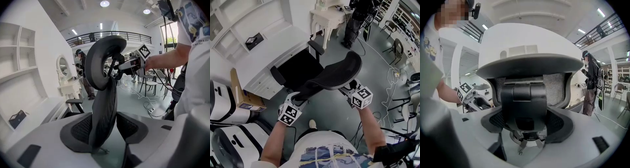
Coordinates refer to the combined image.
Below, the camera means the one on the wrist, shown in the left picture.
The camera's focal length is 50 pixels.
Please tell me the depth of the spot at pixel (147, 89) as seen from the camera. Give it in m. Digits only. 1.847
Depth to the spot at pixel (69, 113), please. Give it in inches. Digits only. 24.3
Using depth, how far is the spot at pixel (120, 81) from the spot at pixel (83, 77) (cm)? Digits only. 219.8
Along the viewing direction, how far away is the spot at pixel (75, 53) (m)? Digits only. 1.351
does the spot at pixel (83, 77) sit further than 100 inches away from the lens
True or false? false
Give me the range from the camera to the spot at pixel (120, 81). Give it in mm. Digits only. 3040
